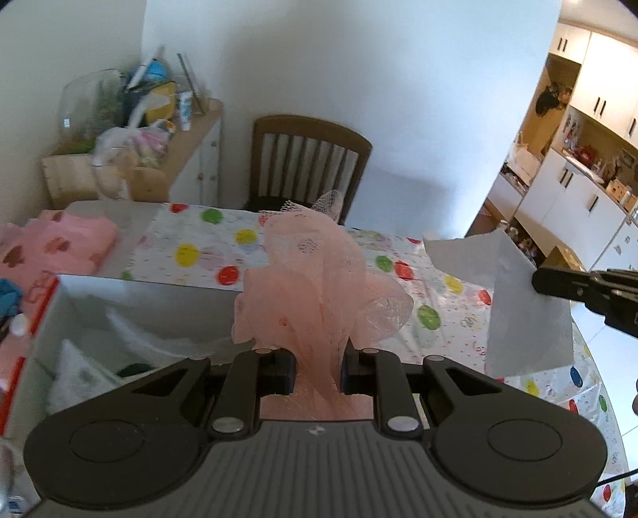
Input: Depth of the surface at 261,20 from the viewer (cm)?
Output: 75.1 centimetres.
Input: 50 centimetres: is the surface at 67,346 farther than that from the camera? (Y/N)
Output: N.
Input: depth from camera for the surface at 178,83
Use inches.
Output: 30.8 inches.
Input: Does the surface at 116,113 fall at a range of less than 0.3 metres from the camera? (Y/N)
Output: N.
